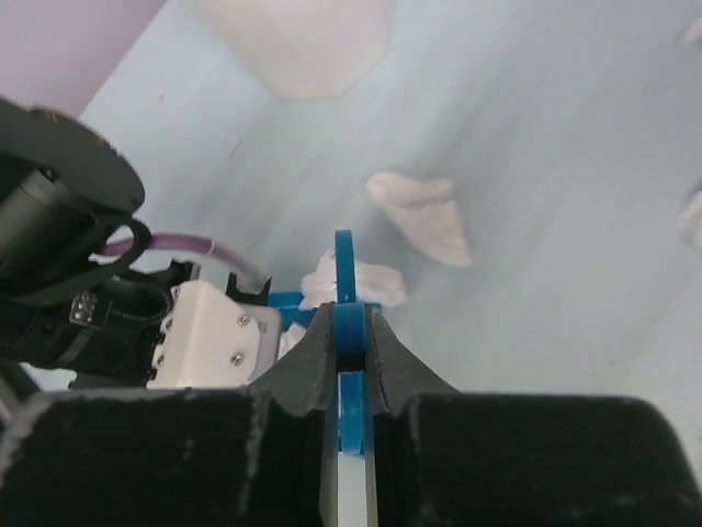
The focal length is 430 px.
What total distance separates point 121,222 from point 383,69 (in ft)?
1.053

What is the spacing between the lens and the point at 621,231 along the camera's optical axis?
317mm

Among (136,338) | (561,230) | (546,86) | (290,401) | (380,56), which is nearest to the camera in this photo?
(290,401)

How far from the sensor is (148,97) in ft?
1.695

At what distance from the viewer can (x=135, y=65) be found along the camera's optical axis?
0.543 m

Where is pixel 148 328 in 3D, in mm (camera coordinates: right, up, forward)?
(-118, -35, 243)

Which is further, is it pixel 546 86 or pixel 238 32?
pixel 546 86

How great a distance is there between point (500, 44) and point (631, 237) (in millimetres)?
213

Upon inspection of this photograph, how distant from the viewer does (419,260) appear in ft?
1.165

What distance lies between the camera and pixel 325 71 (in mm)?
399

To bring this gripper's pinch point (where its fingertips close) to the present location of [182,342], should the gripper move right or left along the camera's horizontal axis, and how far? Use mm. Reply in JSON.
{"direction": "left", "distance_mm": 87}

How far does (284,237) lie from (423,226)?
12.9 centimetres

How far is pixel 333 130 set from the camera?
42.0cm

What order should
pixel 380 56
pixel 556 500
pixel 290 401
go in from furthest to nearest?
pixel 380 56
pixel 290 401
pixel 556 500

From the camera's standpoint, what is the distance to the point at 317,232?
1.283 feet

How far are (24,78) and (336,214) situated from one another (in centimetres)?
44.9

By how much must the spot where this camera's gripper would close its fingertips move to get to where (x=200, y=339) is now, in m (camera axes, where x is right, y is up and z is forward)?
(-0.076, -0.020, 0.064)

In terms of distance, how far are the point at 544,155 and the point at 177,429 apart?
1.230 feet

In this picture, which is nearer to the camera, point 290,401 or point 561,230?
point 290,401

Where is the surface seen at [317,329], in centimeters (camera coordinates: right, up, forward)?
(-1.0, -1.7, 11.7)

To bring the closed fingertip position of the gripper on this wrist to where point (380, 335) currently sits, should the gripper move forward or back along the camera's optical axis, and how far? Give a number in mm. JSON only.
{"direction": "back", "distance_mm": 38}

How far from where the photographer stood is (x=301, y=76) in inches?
15.82

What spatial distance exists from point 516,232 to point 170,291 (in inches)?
10.03

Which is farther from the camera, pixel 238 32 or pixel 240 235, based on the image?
pixel 240 235

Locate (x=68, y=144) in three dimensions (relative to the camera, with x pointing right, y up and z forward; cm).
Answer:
(-12.7, 5.4, 18.7)

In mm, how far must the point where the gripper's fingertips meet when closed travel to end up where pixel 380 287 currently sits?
210

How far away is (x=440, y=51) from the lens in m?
0.411
